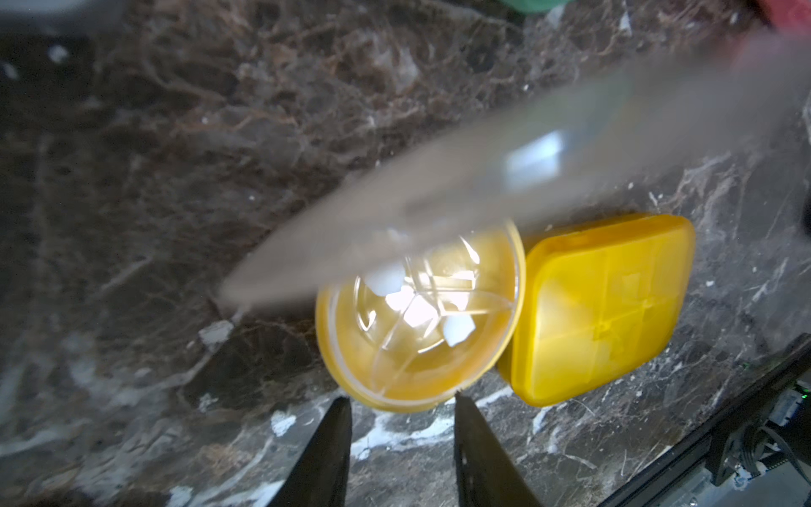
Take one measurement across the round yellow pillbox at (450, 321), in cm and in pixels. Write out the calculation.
Physical span: about 6.9 cm
Edge pixels: (327, 368), (523, 294)
Span in the image = sqrt((523 - 327)^2 + (368 - 294)^2) = 210 px
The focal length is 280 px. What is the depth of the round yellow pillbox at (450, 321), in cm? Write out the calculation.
Distance from the camera = focal length * physical span / span in the image = 280 * 6.9 / 210 = 9.2 cm
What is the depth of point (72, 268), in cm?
7.1
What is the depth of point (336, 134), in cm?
8.5
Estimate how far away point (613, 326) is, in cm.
11.9
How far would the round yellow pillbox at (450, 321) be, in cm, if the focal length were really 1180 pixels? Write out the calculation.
Distance from the camera = focal length * physical span / span in the image = 1180 * 6.9 / 210 = 38.8 cm
